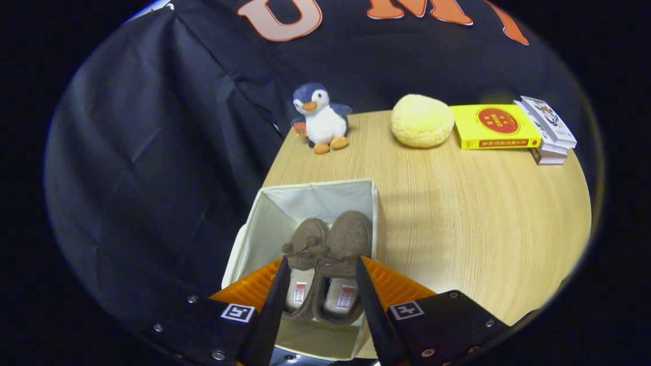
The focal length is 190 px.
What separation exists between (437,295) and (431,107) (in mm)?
465

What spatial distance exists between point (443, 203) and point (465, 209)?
5.5 cm

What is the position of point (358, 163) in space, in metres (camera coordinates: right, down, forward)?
(0.089, -0.060, 0.507)

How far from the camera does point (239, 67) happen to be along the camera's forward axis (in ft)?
2.20

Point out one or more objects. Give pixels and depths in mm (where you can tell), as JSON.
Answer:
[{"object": "yellow book", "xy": [493, 127]}, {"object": "plush penguin", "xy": [320, 118], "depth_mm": 511}, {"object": "round wooden table", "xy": [470, 222], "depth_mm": 299}, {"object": "open cream fabric storage box", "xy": [270, 222], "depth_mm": 327}, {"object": "round yellow cushion", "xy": [421, 120], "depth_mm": 391}]

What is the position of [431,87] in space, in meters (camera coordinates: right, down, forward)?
(0.369, -0.379, 0.517)

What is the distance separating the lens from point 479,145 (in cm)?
37.0

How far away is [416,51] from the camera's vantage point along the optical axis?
16.71 inches

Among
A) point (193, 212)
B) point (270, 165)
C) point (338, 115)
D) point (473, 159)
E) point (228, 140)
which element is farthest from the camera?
point (270, 165)

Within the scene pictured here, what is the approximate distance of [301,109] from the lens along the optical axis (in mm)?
486

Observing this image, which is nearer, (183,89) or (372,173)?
(372,173)

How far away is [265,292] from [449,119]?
512 millimetres

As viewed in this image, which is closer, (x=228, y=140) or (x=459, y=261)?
(x=459, y=261)

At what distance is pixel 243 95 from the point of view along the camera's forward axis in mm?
777

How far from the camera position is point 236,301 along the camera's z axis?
75mm

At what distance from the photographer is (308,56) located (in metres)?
0.57

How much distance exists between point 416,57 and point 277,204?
653mm

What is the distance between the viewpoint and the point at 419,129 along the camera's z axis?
1.314ft
